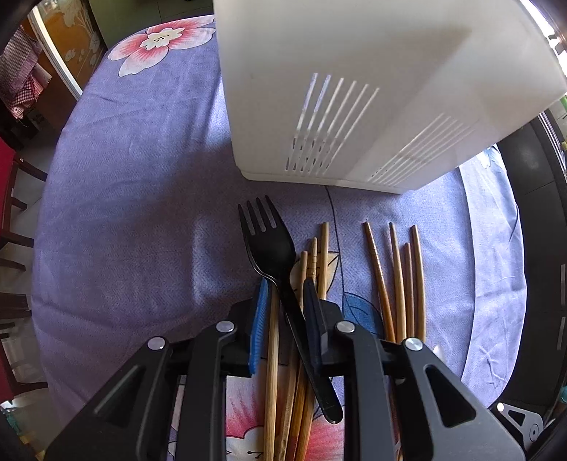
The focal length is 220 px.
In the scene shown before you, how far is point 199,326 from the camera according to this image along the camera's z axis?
123mm

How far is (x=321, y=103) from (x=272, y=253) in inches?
3.53

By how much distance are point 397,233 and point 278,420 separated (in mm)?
163

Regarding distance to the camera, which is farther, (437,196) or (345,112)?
(437,196)

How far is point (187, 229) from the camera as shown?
0.445ft

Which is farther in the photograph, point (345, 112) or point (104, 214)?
point (104, 214)

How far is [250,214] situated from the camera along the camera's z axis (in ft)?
0.46

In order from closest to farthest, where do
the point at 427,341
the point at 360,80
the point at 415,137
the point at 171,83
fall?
1. the point at 360,80
2. the point at 415,137
3. the point at 427,341
4. the point at 171,83

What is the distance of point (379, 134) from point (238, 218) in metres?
0.10

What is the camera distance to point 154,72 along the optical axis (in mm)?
163

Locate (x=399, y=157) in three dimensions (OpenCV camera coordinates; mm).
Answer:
(62, -39, 102)

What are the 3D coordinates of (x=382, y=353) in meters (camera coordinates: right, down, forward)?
(0.035, 0.044, 0.065)

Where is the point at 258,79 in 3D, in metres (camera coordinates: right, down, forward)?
(-0.008, -0.049, 0.060)

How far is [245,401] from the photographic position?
0.379 ft

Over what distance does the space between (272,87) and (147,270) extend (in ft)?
0.42

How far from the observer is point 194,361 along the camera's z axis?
0.196 ft

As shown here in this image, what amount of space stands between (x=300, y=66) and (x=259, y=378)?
161mm

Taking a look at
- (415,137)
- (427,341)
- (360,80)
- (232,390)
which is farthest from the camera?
(427,341)

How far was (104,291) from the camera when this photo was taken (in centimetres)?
11.7

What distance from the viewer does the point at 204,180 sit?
0.14 metres

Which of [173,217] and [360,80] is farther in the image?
[173,217]

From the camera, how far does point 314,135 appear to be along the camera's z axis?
0.304 ft

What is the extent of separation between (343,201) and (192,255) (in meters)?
0.11
